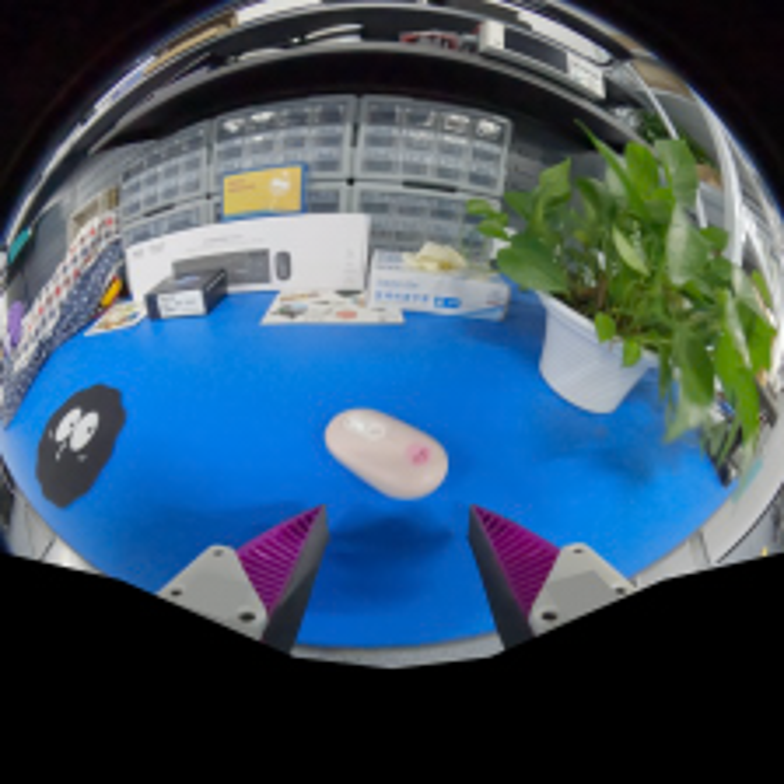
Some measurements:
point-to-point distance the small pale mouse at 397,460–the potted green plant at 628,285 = 0.268 m
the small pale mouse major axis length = 0.095 m
